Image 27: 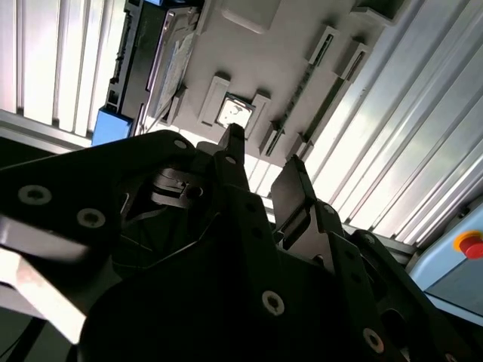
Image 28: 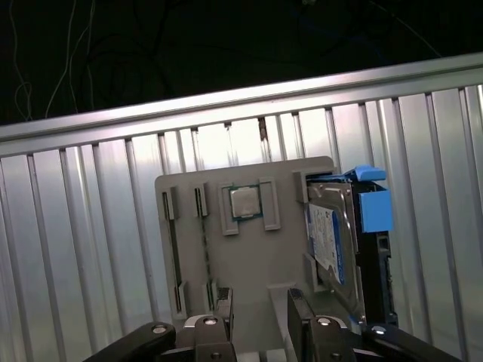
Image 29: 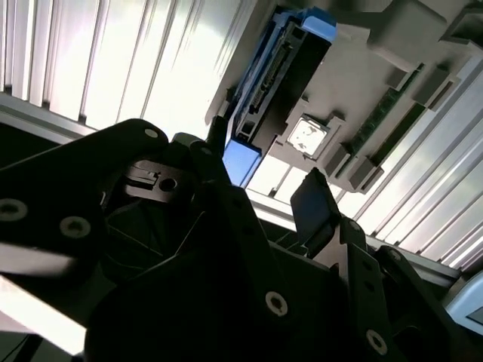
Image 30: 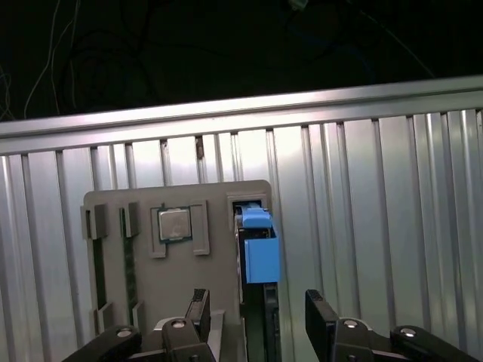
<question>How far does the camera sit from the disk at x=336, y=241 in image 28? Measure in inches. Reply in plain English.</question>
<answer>I'd estimate 9.3 inches.</answer>
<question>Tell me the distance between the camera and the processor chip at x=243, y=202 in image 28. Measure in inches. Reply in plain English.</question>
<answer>The depth is 13.2 inches.</answer>
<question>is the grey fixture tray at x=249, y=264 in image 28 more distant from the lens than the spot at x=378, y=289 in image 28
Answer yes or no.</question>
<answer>Yes.</answer>
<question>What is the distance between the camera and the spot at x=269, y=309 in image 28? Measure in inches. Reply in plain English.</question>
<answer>The depth is 13.6 inches.</answer>
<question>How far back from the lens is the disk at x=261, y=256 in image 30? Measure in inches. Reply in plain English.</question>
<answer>Depth: 7.0 inches.</answer>
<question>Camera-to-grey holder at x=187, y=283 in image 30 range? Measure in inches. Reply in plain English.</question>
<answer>I'd estimate 13.0 inches.</answer>
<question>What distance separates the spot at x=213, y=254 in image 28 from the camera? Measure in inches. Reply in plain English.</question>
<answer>The spot at x=213, y=254 in image 28 sits about 13.6 inches away.</answer>
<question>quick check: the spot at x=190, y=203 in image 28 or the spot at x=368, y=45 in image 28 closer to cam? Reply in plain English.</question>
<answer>The spot at x=190, y=203 in image 28 is nearer.</answer>
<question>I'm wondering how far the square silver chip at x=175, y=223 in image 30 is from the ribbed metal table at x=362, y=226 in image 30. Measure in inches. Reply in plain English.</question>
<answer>approx 8.2 inches</answer>
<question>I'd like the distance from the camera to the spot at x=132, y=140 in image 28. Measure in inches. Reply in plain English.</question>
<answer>Somewhere near 13.9 inches.</answer>
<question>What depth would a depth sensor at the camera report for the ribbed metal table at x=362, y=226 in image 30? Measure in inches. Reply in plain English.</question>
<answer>13.3 inches from the camera.</answer>
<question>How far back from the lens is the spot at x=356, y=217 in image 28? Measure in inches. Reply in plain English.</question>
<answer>Maybe 7.7 inches.</answer>
